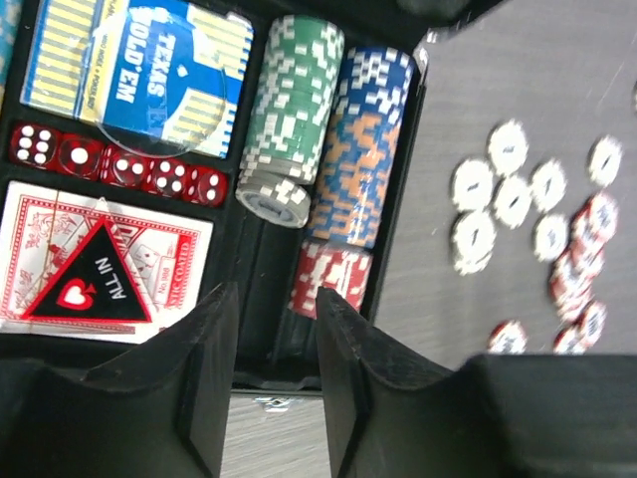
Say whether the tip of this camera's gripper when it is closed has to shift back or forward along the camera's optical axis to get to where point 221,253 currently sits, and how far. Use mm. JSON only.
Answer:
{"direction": "forward", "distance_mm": 75}

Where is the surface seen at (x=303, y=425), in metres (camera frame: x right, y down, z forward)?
(-0.011, 0.123, 0.282)

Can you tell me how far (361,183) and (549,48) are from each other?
229mm

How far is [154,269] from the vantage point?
0.202 metres

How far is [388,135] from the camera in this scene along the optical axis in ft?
0.751

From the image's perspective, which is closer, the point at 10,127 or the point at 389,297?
the point at 10,127

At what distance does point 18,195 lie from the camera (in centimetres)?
17.2

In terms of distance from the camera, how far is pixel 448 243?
0.321 m

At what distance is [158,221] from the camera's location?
0.200 meters

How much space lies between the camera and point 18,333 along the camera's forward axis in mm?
177

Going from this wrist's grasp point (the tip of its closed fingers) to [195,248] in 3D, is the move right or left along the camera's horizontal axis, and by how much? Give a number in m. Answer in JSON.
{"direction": "left", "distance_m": 0.046}

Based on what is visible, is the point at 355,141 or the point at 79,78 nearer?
the point at 79,78

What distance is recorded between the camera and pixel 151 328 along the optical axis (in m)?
0.201

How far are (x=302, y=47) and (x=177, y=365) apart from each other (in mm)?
172

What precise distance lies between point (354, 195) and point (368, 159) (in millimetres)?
20

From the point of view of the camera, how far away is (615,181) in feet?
1.316

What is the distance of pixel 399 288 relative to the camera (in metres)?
0.305

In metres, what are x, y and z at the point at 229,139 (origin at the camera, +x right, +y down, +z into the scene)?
(-0.045, -0.049, 0.212)

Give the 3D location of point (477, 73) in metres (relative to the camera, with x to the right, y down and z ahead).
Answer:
(0.112, -0.118, 0.314)

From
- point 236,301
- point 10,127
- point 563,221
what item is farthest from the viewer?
point 563,221

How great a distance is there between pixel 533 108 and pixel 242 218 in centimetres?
25.1

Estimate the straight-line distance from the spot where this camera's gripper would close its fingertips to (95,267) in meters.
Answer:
0.092

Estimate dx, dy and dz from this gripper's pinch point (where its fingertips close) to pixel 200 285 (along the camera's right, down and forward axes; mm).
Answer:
(-44, 5, 66)

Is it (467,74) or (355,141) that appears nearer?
(355,141)

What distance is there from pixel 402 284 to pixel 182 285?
0.159 meters

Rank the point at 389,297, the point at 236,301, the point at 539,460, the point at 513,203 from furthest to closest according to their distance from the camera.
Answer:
the point at 513,203, the point at 389,297, the point at 236,301, the point at 539,460

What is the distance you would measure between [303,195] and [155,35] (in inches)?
3.88
